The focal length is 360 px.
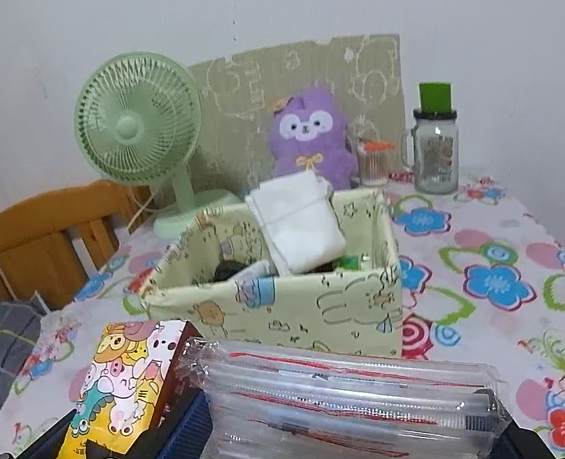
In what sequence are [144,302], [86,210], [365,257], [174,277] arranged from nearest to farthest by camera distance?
[144,302] < [174,277] < [365,257] < [86,210]

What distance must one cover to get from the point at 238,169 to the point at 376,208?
0.466 meters

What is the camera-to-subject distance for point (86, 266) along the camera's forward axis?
35.15 inches

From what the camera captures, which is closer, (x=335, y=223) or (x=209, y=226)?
(x=335, y=223)

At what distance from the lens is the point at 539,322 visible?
0.846ft

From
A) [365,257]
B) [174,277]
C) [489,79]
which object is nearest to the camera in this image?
[174,277]

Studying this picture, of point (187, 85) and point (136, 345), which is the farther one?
point (187, 85)

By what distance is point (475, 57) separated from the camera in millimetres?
564

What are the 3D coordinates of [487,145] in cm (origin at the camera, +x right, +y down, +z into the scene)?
(40.6, -18.9, 63.3)

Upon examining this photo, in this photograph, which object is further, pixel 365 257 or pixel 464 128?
pixel 464 128

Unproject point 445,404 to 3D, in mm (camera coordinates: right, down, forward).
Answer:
(43, 46, 79)

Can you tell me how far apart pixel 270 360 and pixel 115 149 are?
1.641 feet

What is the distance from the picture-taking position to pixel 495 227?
42.6cm

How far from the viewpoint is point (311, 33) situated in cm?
60.2

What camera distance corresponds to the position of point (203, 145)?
0.726 metres

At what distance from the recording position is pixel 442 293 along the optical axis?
328 mm

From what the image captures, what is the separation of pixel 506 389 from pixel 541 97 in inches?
25.49

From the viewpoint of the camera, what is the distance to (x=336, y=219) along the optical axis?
1.091ft

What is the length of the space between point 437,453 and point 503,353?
0.722 feet

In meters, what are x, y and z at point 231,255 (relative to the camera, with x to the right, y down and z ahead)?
(-0.058, 0.028, 0.398)

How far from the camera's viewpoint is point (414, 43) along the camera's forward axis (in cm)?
57.8

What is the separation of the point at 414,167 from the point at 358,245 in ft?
0.892

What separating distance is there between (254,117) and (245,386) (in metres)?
0.649
